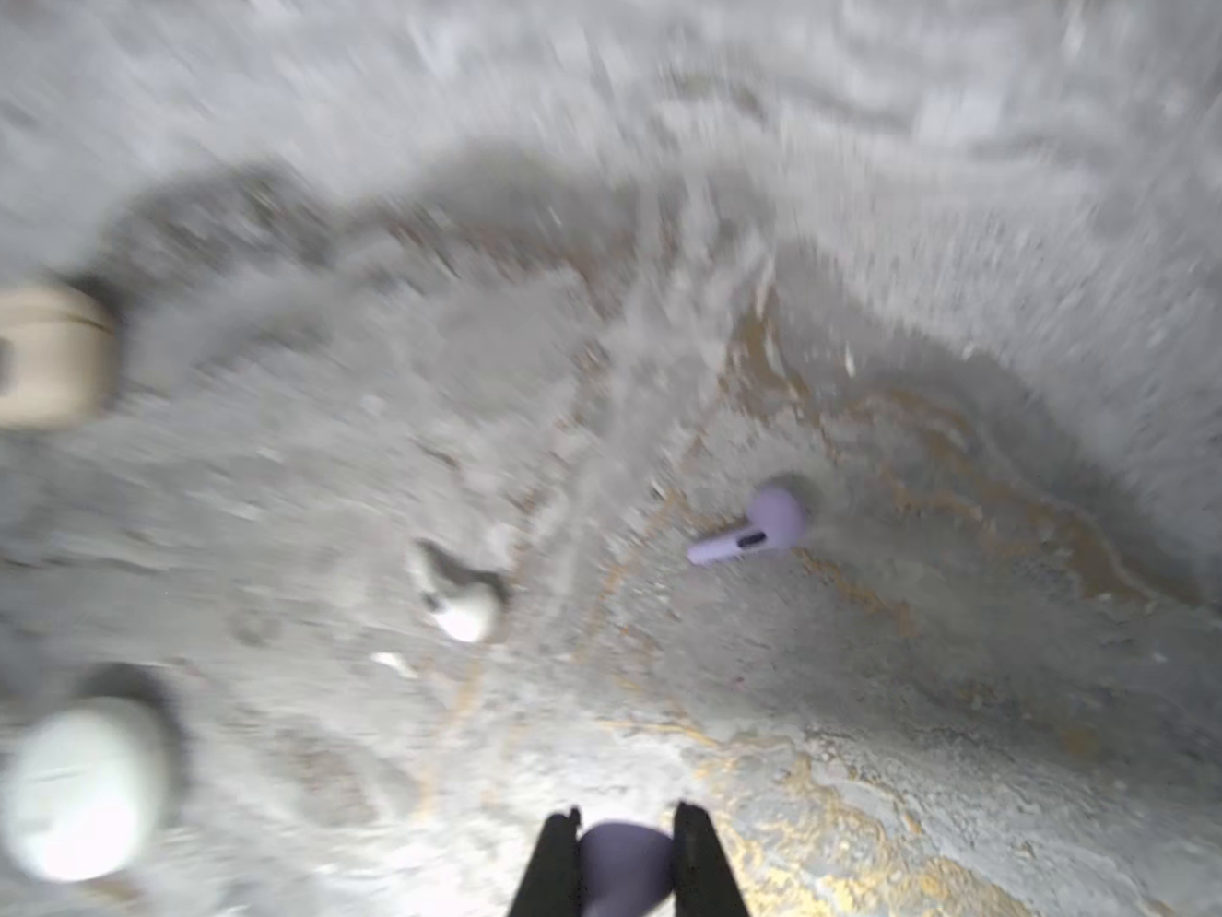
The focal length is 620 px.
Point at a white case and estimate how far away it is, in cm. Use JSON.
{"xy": [84, 789], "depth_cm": 18.2}
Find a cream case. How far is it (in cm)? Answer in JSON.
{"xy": [27, 354], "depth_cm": 20.5}
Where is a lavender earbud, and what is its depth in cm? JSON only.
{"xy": [626, 861], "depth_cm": 8.2}
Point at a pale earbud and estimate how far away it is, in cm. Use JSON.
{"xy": [457, 598], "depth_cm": 17.7}
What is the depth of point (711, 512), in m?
0.178
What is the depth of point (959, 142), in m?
0.178
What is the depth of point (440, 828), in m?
0.182
